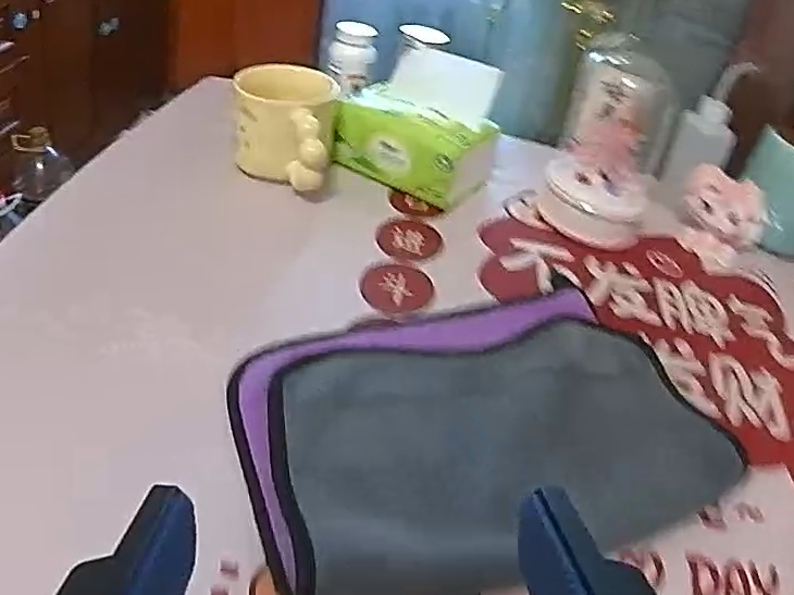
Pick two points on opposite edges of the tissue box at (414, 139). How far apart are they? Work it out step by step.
True span: about 8.1 cm
Edge pixels: (396, 188), (427, 106)
Apparent span = sqrt((427 - 396)^2 + (188 - 106)^2) = 88 px
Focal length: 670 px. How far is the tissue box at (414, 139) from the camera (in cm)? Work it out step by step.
Depth = focal length * true span / apparent span = 670 * 8.1 / 88 = 61.7 cm
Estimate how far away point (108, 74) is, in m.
1.816
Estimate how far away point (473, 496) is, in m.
0.346
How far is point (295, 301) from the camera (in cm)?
47.3
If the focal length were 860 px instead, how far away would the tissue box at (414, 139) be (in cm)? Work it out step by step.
Depth = focal length * true span / apparent span = 860 * 8.1 / 88 = 79.2 cm
